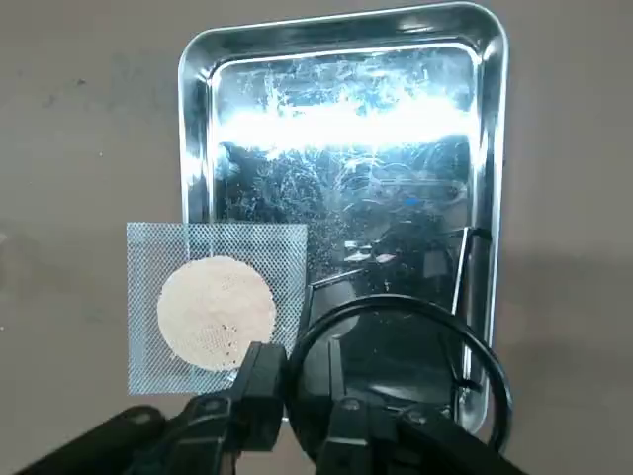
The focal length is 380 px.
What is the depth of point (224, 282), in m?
0.267
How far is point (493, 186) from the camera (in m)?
0.223
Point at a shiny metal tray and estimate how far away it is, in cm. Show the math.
Location: (352, 126)
Edges: (181, 159), (500, 172)
Apparent size = √((500 - 181)² + (172 - 159)²) = 319 px
Actual size ≈ 20.4 cm
Depth = focal length · actual size / apparent size = 380 · 20.4 / 319 = 24.3 cm
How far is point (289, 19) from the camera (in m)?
0.253
